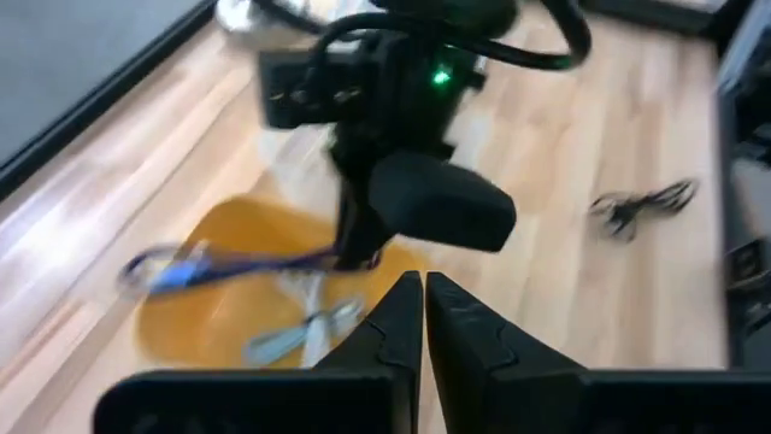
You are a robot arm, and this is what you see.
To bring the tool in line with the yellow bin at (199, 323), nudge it left.
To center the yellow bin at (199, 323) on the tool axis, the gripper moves 18cm to the left and 15cm down.
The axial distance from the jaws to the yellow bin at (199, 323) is 20cm.
